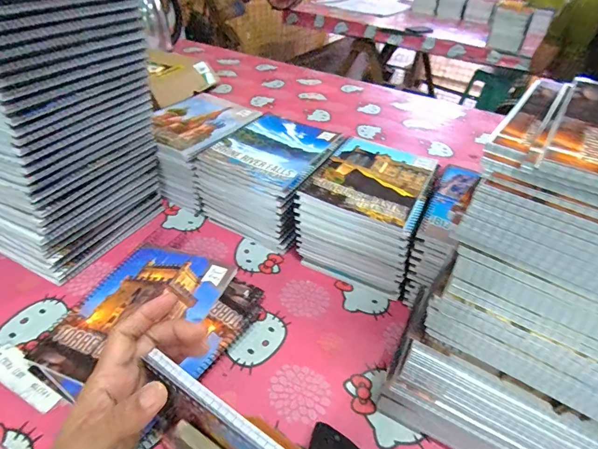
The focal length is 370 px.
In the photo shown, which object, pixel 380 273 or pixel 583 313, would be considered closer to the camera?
pixel 583 313

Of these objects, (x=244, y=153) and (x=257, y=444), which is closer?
(x=257, y=444)

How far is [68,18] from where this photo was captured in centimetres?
37.3

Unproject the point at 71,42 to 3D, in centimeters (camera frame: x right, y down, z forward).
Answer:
(-24.0, -19.1, 38.8)

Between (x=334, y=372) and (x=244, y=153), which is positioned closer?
(x=334, y=372)

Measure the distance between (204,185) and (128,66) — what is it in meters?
0.186

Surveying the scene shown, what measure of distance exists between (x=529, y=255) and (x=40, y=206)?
1.607 ft

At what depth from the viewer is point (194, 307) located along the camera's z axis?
0.445 metres

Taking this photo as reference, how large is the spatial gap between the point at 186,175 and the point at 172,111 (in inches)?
6.23

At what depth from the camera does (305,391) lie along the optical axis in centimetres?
40.5

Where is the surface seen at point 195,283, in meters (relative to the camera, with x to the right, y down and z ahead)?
(-0.132, 0.075, 0.470)

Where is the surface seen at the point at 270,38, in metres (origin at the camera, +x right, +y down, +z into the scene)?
(-0.178, -1.172, 2.326)

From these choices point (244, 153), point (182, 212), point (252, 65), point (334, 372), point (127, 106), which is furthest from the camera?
point (252, 65)

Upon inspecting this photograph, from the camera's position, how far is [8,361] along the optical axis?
0.409m

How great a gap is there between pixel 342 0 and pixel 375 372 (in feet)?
8.303

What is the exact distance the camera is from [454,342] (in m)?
0.317

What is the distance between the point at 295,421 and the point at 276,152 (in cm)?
36.8

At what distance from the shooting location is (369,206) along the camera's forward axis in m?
0.473

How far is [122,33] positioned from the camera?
44.4cm

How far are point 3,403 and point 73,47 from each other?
14.79 inches

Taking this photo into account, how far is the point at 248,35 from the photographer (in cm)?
214.8

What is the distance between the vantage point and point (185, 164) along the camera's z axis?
55.5cm

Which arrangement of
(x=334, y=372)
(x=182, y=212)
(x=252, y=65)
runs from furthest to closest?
(x=252, y=65)
(x=182, y=212)
(x=334, y=372)
